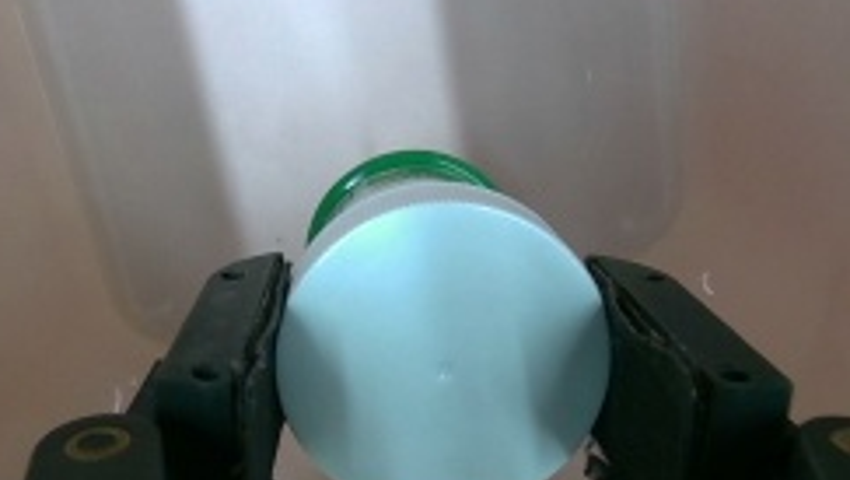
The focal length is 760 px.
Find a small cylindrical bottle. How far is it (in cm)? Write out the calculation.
Location: (438, 373)
Edges: (284, 312), (601, 384)
Apparent span = sqrt((601 - 284)^2 + (384 - 312)^2) = 325 px
Actual span ≈ 3.8 cm
Depth = focal length * actual span / apparent span = 760 * 3.8 / 325 = 8.9 cm
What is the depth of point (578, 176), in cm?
18.1
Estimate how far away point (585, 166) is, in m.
0.180
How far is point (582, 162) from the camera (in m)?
0.180
